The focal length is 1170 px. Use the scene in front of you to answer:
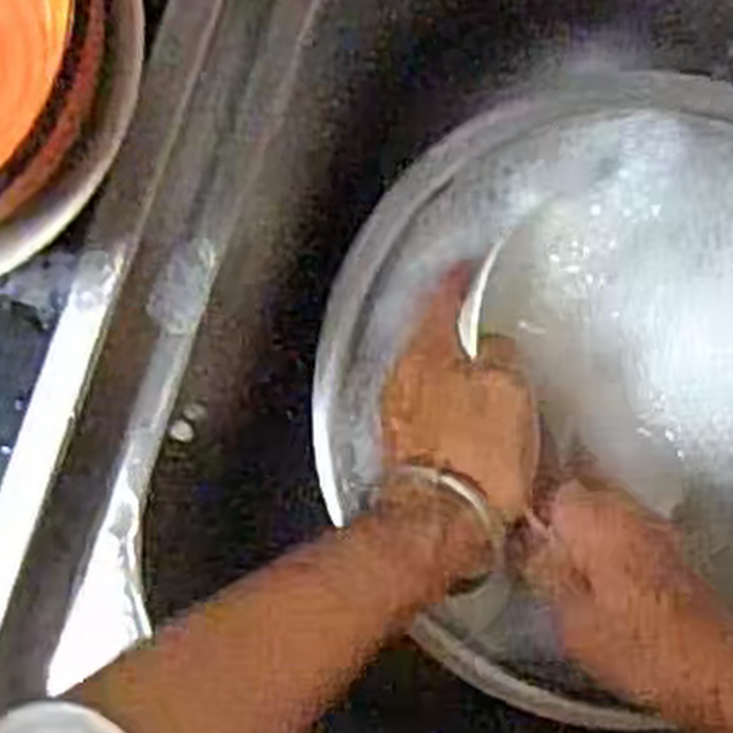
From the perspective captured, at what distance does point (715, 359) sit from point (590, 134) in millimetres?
107

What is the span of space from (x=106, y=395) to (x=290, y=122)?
109 mm

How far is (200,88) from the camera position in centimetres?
38.7

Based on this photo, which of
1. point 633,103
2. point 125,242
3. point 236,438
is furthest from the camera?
point 633,103

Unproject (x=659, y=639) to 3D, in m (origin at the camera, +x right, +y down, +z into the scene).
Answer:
(0.104, 0.098, 0.404)

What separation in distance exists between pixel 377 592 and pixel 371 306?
0.151 metres

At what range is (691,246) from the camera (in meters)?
0.488

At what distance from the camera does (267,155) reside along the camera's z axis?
1.335ft

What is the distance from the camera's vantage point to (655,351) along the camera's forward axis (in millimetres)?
486

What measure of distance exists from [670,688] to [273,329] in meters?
0.193

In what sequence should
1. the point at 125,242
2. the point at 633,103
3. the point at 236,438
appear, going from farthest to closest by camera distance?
the point at 633,103 > the point at 236,438 > the point at 125,242

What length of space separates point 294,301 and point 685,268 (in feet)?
0.536

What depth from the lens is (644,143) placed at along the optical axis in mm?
481

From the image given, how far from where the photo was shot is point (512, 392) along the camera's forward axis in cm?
41.3

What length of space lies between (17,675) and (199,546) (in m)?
0.072

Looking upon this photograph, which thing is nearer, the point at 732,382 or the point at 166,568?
the point at 166,568

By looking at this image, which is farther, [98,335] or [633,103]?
[633,103]

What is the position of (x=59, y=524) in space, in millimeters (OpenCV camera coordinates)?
(-94, 50, 384)

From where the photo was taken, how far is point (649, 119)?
48.1cm

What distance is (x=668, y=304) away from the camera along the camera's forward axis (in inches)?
19.09

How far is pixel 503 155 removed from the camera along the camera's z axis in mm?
481

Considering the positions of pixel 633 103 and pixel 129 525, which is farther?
pixel 633 103

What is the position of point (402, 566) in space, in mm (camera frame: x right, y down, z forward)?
(11, 64, 374)
